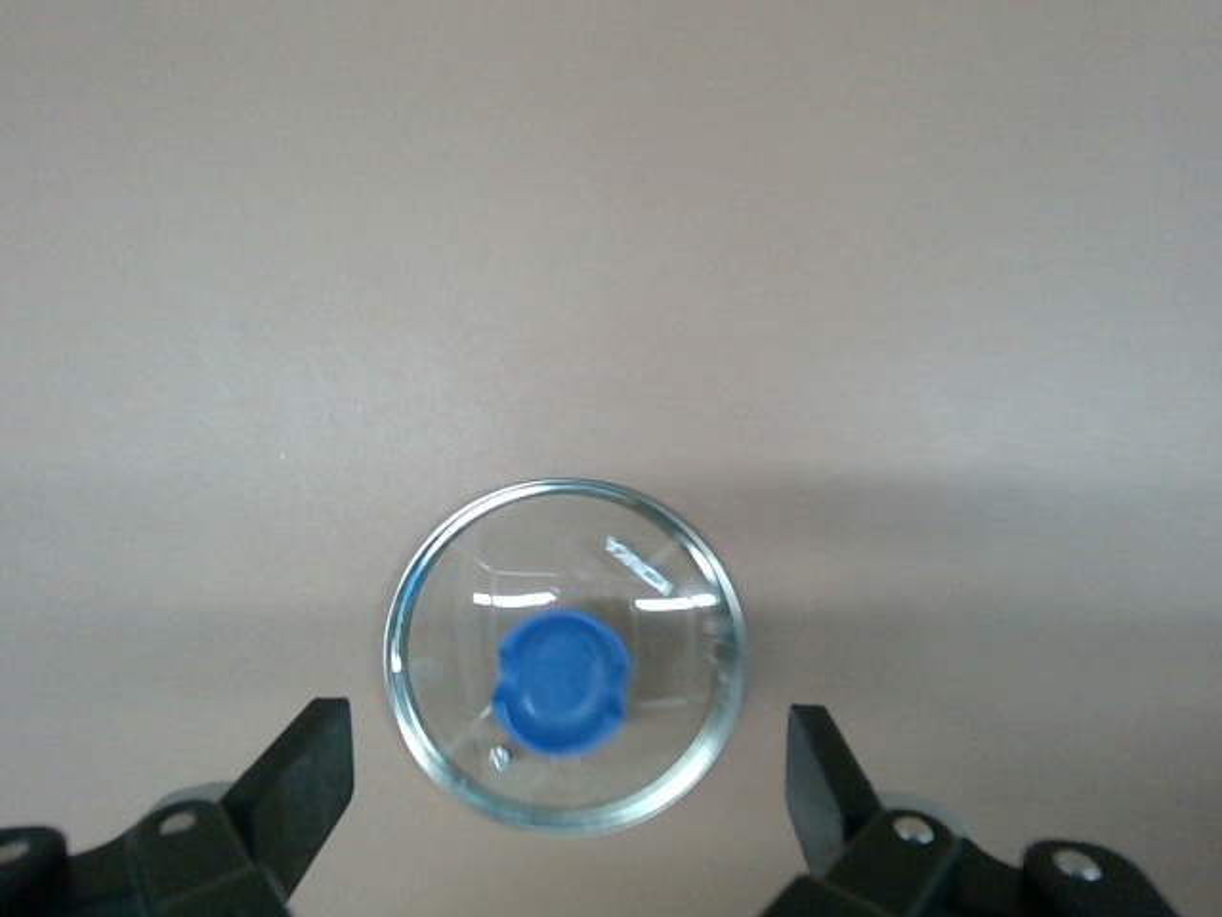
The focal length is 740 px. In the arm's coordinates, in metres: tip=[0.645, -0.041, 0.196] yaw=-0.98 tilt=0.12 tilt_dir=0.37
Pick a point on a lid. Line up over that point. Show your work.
Lid: at (566, 621)
Where the gripper would land: (584, 627)
Offset right in the picture ≈ -0.008 m
Offset up in the picture ≈ 0.003 m
Picture right, in the arm's axes = (cos(yaw), sin(yaw)) = (cos(-0.98), sin(-0.98)) = (0.557, -0.830)
Picture up, in the arm's axes = (-sin(yaw), cos(yaw)) = (0.830, 0.557)
Move = offset right · picture right + offset up · picture up = -0.008 · (0.557, -0.830) + 0.003 · (0.830, 0.557) = (-0.002, 0.008) m
Goal = tip + move = (0.645, -0.041) + (-0.002, 0.008) = (0.643, -0.033) m
Length of the move = √((-0.002)² + 0.008²) = 0.008 m
Lined up already (within 0.02 m)? 0.008 < 0.02, so yes
